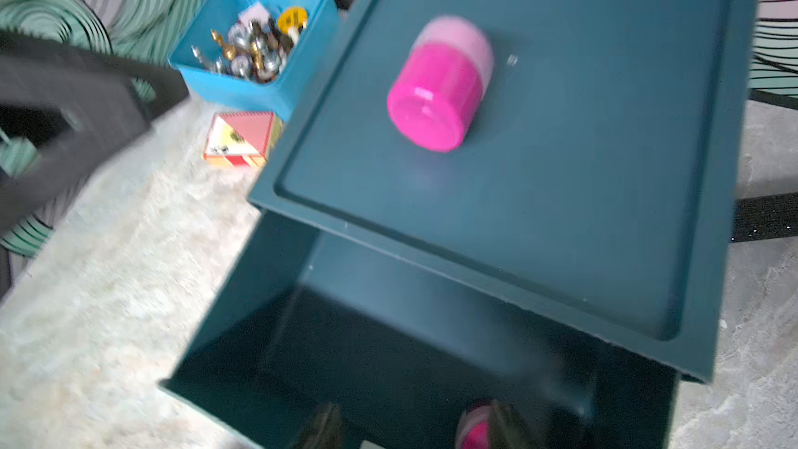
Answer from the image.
- the pink can at (439, 88) width, estimated (cm): 3.4
- the pink can at (439, 88) distance from viewpoint (cm): 11.7
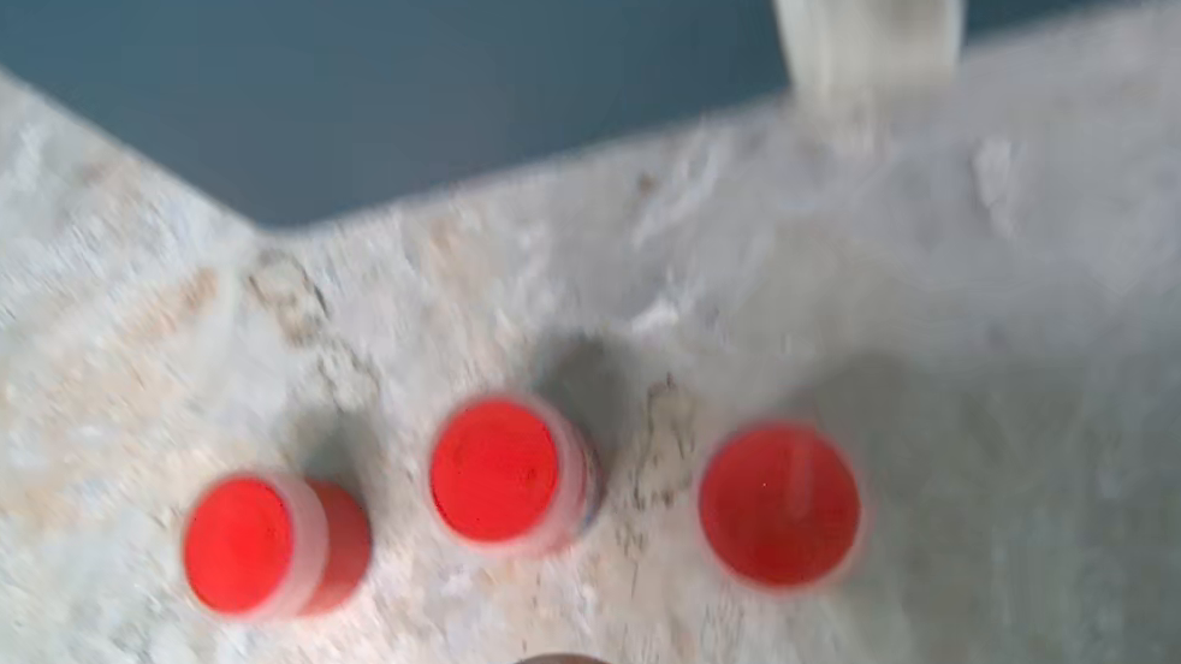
- the red can at (278, 533) distance from viewpoint (cm): 17.9
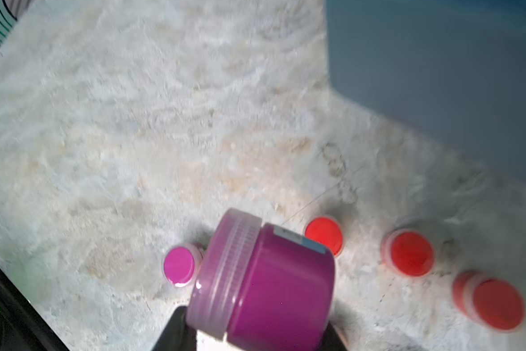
- the magenta can distance from viewpoint (cm): 6.9
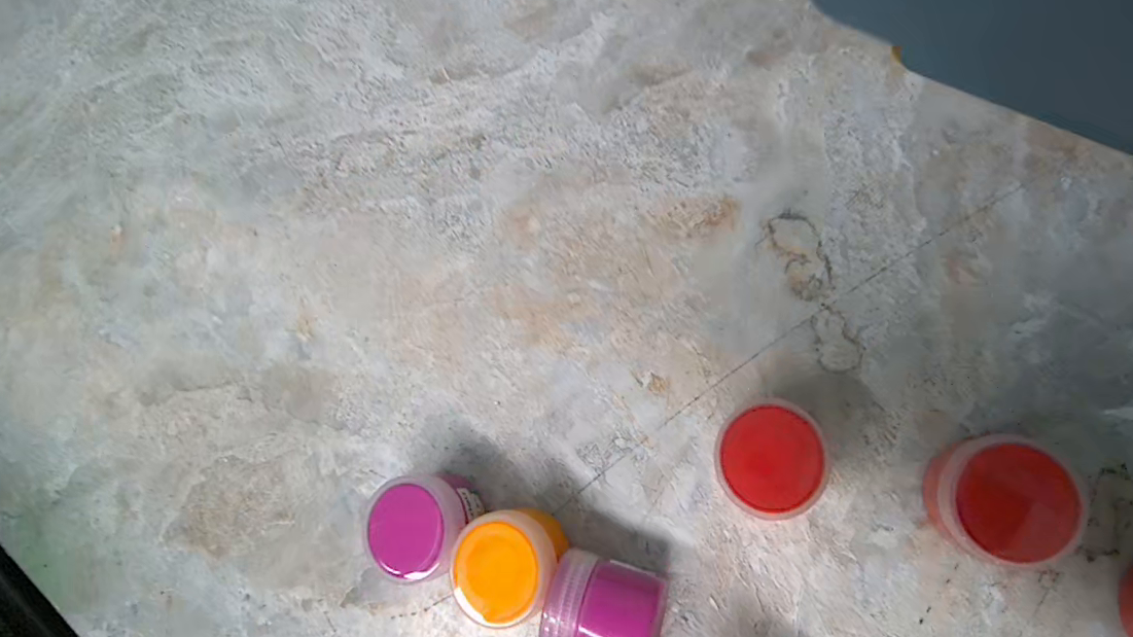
- the magenta paint can at (421, 511) distance from viewpoint (cm): 23.1
